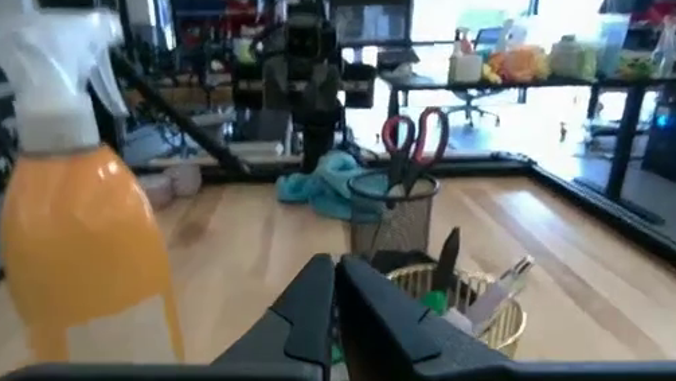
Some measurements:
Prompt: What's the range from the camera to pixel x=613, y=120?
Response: 144.0 in

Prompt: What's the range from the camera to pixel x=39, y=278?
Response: 7.2 in

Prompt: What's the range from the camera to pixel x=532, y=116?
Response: 149.4 in

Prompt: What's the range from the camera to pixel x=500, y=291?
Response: 9.5 in

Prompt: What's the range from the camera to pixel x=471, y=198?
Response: 26.6 in

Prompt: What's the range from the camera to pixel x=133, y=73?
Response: 27.3 in

